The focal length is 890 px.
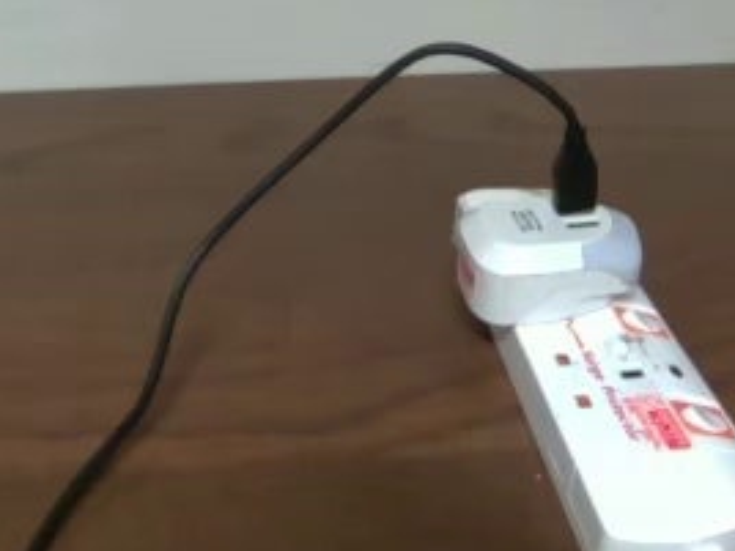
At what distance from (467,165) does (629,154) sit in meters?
0.099

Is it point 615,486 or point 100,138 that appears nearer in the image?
point 615,486

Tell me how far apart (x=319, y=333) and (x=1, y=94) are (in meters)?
0.340

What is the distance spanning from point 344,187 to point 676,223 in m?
0.177

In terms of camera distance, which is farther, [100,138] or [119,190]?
[100,138]

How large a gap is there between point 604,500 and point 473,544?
0.046m

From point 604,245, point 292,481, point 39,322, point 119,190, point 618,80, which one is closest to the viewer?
point 292,481

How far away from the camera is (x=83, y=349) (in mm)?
378

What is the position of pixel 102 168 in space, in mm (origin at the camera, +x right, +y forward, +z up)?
(-154, 509, 62)

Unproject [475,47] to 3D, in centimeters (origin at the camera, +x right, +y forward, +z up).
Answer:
(7.6, 61.9, 16.0)

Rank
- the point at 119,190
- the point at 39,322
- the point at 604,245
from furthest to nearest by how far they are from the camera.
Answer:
the point at 119,190 > the point at 39,322 > the point at 604,245

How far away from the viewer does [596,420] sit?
0.312 metres

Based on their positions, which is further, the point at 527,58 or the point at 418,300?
the point at 527,58

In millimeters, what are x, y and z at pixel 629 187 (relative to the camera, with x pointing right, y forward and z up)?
(146, 501, 50)

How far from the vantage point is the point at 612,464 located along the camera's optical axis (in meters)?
0.298

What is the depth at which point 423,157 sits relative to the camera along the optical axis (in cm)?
52.5

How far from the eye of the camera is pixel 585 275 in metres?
0.348

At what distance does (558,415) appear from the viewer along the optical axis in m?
0.316

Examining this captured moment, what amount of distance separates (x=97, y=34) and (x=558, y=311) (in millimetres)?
382

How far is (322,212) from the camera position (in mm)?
473

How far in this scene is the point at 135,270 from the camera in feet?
1.399

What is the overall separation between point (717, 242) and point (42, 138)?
15.43 inches

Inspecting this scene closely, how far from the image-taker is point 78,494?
12.33 inches
